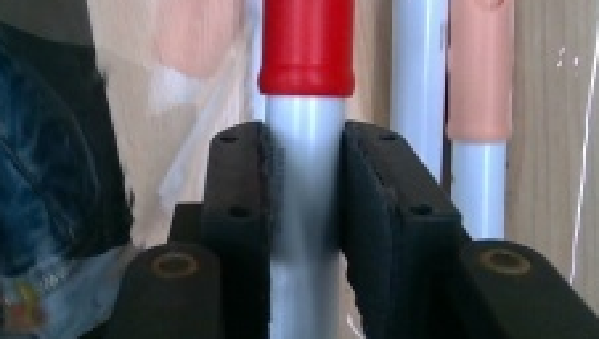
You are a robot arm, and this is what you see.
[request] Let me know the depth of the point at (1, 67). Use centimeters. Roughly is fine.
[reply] About 25 centimeters from the camera.
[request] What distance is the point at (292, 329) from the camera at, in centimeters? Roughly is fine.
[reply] About 9 centimeters.
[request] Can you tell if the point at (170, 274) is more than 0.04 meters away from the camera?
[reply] Yep
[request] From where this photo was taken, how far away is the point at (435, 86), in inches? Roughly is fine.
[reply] Roughly 6 inches.
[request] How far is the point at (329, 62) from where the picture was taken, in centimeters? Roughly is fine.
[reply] Maybe 9 centimeters.
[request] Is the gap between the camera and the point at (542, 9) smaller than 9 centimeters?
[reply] Nope
